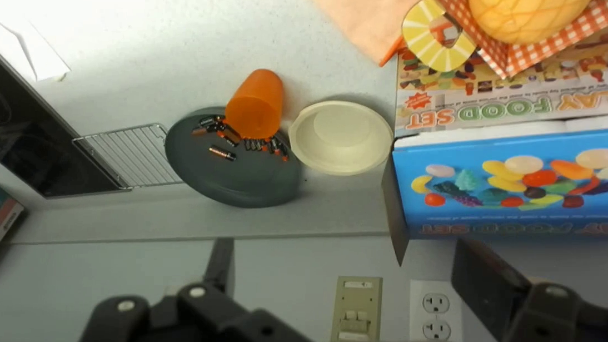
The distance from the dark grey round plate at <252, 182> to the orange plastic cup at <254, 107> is 25.3 cm.
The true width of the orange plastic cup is 7.2 cm.
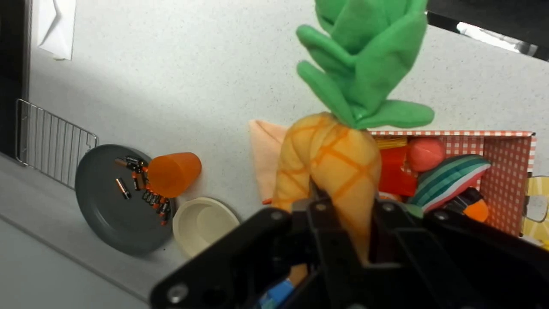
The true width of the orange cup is 9.7 cm.
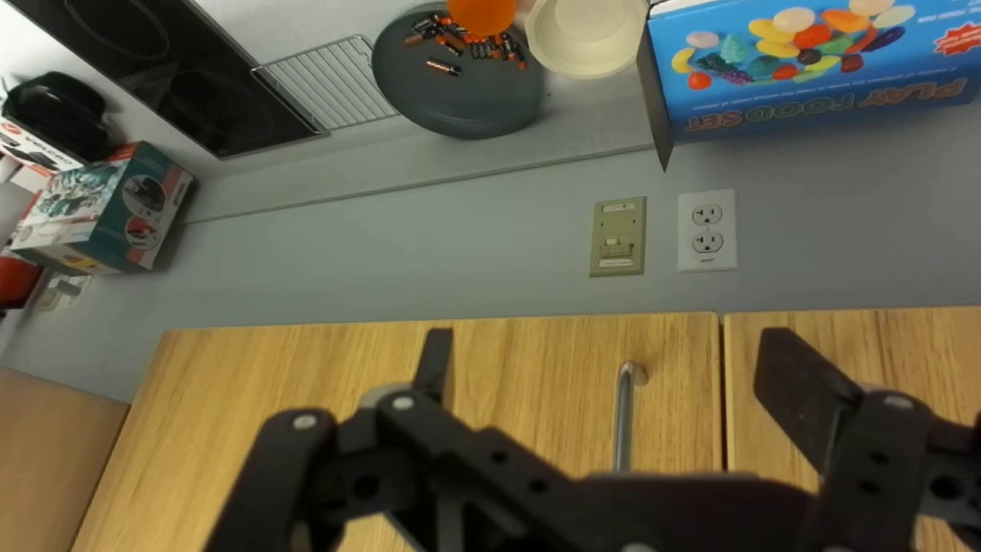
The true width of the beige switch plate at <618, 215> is 6.7 cm.
